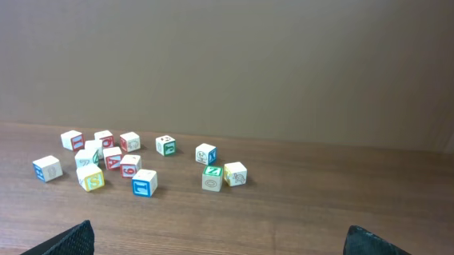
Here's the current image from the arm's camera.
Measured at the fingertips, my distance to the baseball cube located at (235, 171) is 0.350 metres.
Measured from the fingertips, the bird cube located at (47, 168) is 0.440 metres away.
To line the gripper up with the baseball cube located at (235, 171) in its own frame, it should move 0.025 metres to the right and 0.157 metres down.
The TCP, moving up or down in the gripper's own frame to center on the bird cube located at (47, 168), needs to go 0.145 metres down.
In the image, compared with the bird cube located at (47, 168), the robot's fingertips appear lower.
